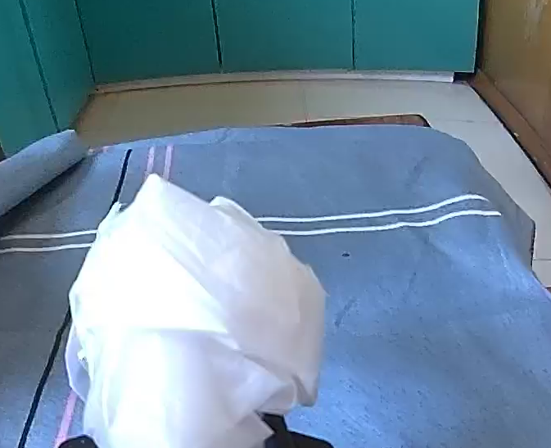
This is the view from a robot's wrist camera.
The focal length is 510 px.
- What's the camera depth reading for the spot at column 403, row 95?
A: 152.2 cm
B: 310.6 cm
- A
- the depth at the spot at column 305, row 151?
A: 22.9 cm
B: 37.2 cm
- B
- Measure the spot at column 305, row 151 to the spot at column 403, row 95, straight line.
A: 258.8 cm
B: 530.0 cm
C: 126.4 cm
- C
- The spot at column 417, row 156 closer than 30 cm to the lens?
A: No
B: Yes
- A
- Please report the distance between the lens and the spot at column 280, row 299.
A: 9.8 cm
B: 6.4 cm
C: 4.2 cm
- A
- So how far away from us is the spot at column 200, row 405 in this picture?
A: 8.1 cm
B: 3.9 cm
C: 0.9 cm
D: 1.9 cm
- A
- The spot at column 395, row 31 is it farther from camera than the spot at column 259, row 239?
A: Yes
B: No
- A
